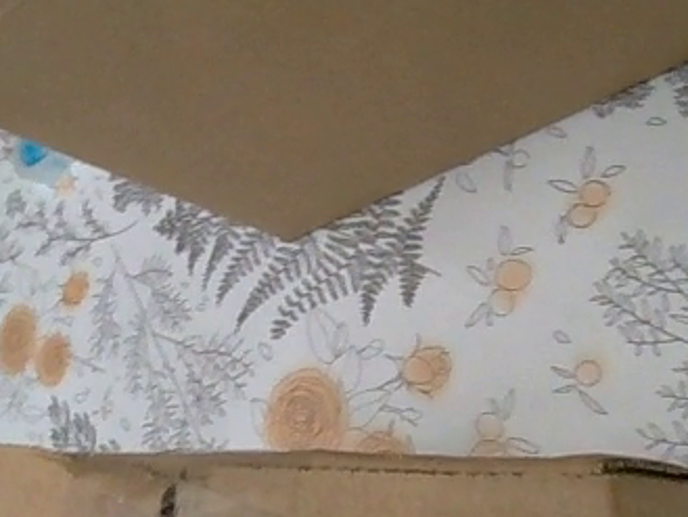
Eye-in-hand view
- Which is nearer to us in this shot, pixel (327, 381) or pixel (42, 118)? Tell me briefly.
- Pixel (42, 118) is closest.
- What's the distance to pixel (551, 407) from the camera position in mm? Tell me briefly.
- Estimated at 260 millimeters.
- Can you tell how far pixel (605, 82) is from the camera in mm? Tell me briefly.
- 266 millimeters, roughly.
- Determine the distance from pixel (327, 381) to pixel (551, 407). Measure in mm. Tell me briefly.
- Looks like 91 millimeters.
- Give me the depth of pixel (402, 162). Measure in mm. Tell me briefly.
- About 295 millimeters from the camera.
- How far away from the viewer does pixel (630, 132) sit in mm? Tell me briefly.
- About 269 millimeters.
